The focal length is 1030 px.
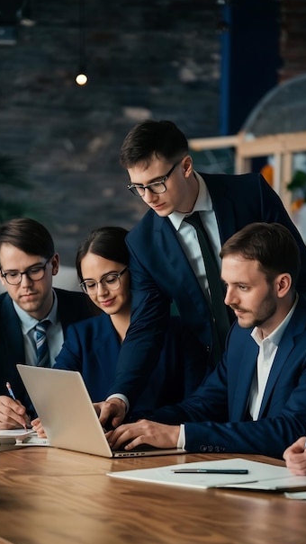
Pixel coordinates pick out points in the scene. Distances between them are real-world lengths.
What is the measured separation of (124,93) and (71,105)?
0.54m

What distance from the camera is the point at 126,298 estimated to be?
141 inches

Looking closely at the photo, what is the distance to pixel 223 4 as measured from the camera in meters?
9.57

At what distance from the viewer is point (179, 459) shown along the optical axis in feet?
8.30

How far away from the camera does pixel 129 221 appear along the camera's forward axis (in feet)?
33.3

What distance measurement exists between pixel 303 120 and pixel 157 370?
5.20 m

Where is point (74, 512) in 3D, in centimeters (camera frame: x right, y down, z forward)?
(-14, 44, 188)

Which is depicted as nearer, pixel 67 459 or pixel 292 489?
pixel 292 489

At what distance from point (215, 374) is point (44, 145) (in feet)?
23.7

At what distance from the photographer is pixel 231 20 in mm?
9597

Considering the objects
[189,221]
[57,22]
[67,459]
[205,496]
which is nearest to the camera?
[205,496]

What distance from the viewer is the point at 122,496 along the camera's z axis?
204cm

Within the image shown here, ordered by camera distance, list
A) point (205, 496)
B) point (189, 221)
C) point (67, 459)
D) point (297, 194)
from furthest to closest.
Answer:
point (297, 194), point (189, 221), point (67, 459), point (205, 496)

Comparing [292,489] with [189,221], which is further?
[189,221]

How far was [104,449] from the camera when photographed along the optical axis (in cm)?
254

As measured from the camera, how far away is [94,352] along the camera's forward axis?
3569 mm

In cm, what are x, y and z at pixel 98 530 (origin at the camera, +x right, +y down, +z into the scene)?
(-9, 44, 174)

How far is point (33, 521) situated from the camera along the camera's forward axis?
182 centimetres

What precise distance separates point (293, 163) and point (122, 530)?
22.1 ft

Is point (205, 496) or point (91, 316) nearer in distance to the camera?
point (205, 496)

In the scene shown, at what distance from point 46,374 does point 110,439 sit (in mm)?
237

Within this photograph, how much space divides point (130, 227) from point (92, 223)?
38cm

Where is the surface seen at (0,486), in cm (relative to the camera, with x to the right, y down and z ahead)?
(-33, 46, 219)
